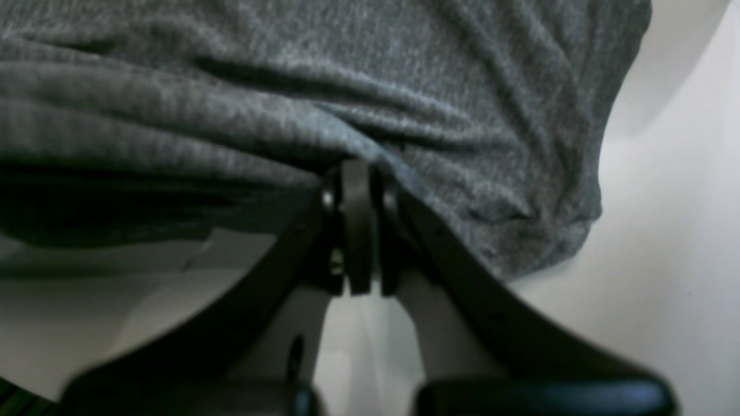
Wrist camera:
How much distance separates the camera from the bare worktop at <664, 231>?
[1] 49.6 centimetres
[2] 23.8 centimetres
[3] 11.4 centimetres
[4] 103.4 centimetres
[2]
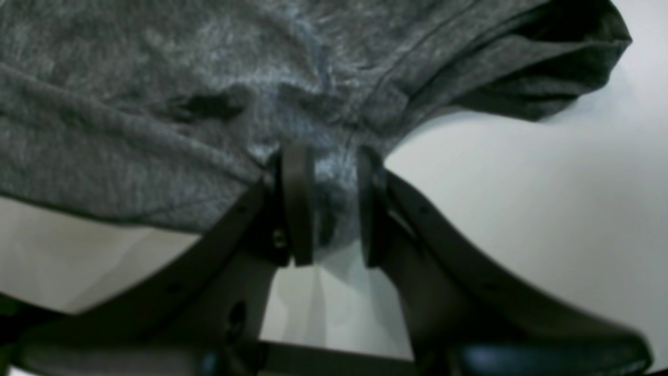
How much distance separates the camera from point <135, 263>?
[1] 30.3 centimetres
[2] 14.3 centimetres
[2]
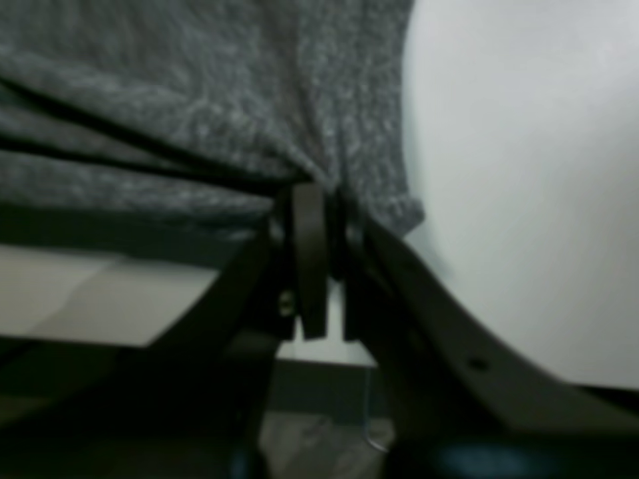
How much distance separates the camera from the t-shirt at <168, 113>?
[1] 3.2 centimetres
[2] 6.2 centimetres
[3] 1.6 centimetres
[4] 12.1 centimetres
[4]
